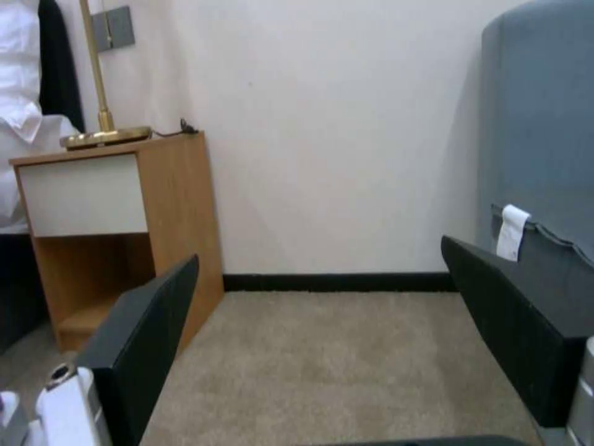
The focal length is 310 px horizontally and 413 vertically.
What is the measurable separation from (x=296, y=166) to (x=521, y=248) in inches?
24.46

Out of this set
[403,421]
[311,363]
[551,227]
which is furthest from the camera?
[311,363]

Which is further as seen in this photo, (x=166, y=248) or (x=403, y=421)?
(x=166, y=248)

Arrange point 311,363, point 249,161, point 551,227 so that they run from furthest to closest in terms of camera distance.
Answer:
1. point 249,161
2. point 311,363
3. point 551,227

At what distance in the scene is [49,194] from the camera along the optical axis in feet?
2.547

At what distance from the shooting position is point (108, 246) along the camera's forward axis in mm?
1060

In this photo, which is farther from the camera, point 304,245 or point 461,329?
point 304,245

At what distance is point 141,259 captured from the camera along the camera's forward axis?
1.125m

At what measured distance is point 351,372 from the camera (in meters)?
0.705

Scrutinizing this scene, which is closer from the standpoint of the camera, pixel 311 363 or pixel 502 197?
pixel 502 197

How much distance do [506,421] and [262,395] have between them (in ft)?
1.565

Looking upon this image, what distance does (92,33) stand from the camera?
0.823 m

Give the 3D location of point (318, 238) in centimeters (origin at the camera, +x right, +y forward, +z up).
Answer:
(7.3, 100.1, -4.6)

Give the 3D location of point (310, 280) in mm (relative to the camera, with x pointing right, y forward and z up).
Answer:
(46, 1030, -153)

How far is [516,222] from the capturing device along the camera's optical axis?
506 millimetres

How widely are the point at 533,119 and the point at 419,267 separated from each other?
425 mm

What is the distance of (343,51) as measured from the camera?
867 millimetres

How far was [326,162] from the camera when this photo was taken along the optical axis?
3.096 feet

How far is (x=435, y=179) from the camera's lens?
886 mm

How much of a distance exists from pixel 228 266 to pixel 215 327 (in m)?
0.209

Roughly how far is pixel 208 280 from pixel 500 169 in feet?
2.747

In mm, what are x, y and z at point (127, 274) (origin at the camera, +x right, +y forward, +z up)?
(-631, 1137, -151)

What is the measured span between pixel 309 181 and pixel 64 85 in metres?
0.877
